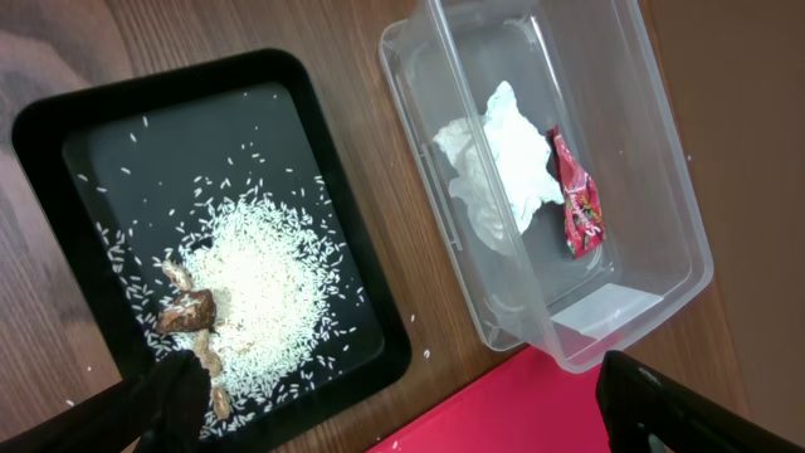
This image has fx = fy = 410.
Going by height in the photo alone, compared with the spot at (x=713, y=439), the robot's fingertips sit higher.
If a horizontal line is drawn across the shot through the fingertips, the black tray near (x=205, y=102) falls above it.
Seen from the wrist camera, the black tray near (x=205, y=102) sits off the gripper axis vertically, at 21 millimetres up.
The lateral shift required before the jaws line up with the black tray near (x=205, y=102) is 153 millimetres left.
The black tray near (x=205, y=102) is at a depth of 315 millimetres.
